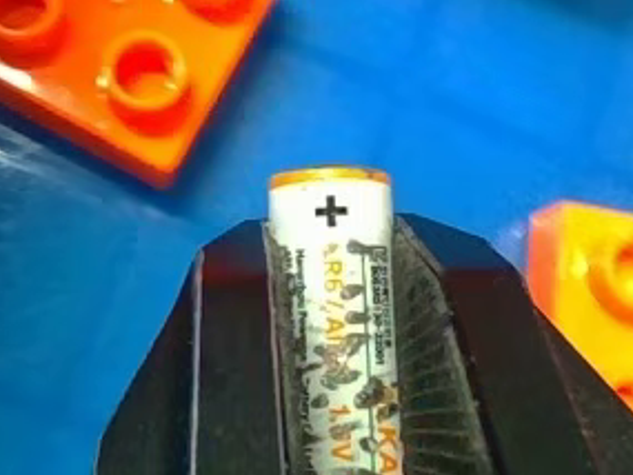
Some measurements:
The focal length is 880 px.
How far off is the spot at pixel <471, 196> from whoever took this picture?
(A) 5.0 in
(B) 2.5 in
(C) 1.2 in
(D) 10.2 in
A
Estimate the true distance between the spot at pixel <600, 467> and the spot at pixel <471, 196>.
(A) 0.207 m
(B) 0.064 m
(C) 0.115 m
B
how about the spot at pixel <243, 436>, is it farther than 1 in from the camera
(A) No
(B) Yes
B
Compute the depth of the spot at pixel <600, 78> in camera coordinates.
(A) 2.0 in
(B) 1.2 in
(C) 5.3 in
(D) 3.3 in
C
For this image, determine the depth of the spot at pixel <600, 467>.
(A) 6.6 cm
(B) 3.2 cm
A
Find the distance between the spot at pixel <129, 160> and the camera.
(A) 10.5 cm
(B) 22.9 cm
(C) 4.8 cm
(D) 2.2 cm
A
